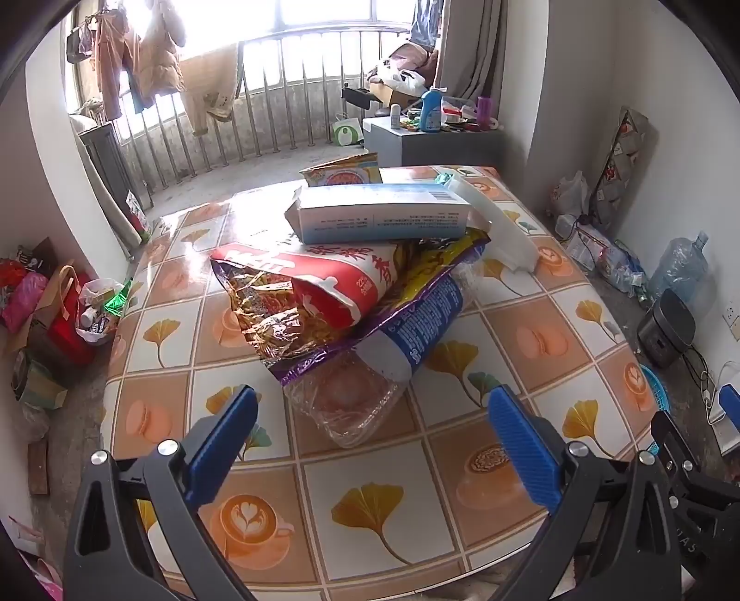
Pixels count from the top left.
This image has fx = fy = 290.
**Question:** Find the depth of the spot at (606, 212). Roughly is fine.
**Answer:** Roughly 41 in

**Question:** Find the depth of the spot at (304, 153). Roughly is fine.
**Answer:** Roughly 73 in

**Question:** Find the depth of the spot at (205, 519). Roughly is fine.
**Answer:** Roughly 6 in

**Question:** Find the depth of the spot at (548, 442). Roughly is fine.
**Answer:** Roughly 3 in

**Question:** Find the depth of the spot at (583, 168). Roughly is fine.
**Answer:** Roughly 43 in

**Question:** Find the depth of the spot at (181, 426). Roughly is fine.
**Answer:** Roughly 8 in

